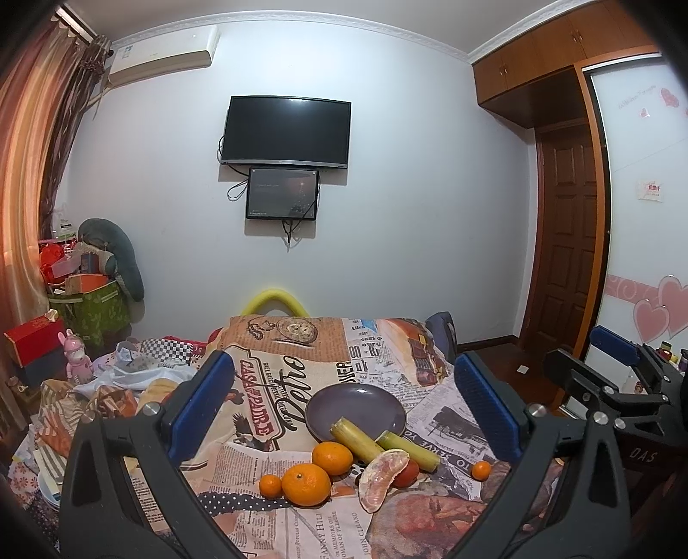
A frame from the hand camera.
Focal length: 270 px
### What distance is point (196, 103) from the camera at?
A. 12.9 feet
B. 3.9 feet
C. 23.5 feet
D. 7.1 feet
B

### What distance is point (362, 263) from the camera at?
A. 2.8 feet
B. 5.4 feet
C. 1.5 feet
B

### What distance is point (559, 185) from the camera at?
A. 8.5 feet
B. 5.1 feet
B

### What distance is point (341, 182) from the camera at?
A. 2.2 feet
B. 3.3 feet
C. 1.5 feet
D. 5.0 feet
D

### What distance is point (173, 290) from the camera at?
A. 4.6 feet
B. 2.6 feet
A

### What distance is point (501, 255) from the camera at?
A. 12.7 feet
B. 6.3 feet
B

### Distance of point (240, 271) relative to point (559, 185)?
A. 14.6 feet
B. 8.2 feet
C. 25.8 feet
B

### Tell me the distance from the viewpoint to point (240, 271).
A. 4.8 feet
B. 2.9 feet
A

